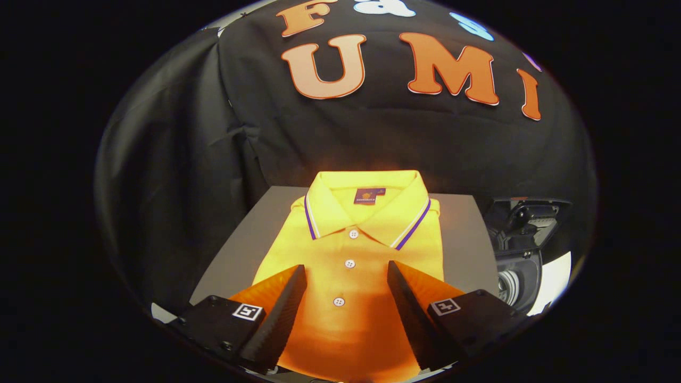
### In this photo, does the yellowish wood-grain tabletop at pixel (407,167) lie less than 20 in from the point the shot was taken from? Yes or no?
yellowish wood-grain tabletop not found

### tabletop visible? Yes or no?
yes

